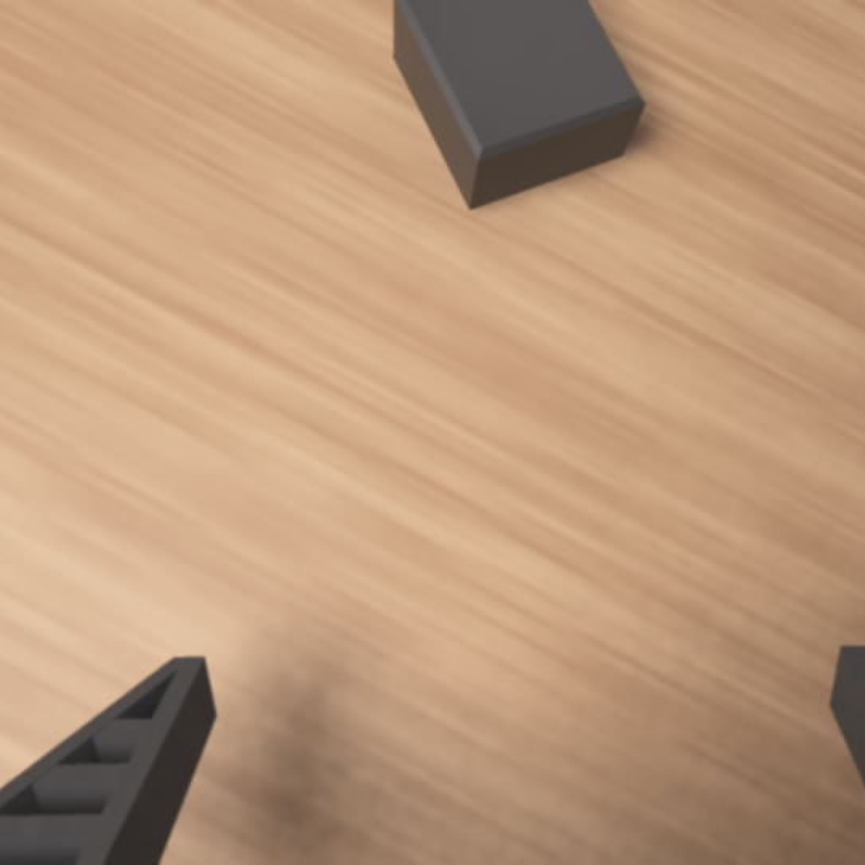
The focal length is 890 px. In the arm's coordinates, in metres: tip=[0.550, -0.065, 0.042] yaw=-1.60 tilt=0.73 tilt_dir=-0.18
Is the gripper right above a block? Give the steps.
Block: at (514, 90)
Where the gripper would land, going straight down: (499, 681)
Error right in the image ≈ 0.002 m
Error up in the image ≈ 0.104 m
Image right, in the arm's axes = (cos(yaw), sin(yaw)) = (cos(-1.60), sin(-1.60)) = (-0.029, -1.000)
Image up, in the arm's axes = (-sin(yaw), cos(yaw)) = (1.000, -0.029)
Move = error right * image right + error up * image up = 0.002 * (-0.029, -1.000) + 0.104 * (1.000, -0.029) = (0.104, -0.005) m
Goal = tip + move = (0.550, -0.065) + (0.104, -0.005) = (0.654, -0.070) m
Distance to move = sqrt(0.104^2 + (-0.005)^2) = 0.104 m
Lined up (within 0.02 m)? 0.104 >= 0.02, so no
